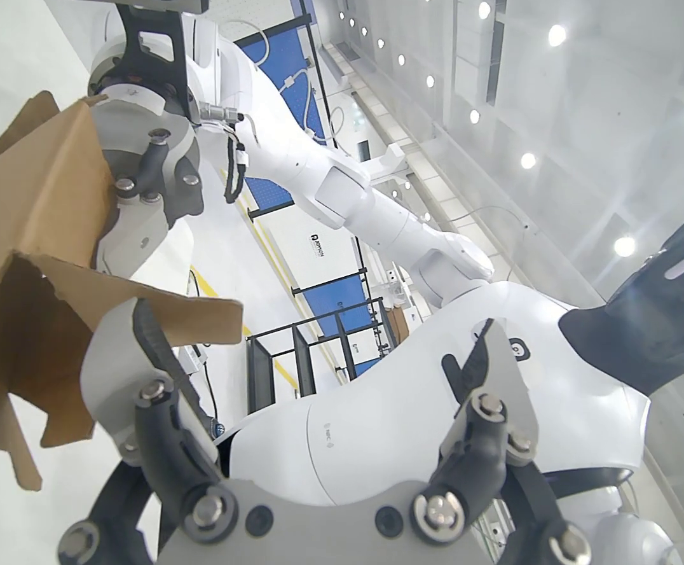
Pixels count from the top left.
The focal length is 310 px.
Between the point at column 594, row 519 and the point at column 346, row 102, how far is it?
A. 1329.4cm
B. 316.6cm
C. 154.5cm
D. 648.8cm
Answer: D
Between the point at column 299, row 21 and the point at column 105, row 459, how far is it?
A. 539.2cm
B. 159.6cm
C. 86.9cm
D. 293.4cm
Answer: D
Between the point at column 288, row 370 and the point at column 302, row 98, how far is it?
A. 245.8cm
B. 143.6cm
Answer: A
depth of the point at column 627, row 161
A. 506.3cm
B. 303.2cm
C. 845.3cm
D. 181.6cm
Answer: B
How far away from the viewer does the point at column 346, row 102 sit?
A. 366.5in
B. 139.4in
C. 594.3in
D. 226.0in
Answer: D
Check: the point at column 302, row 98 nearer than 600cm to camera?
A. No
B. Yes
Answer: B
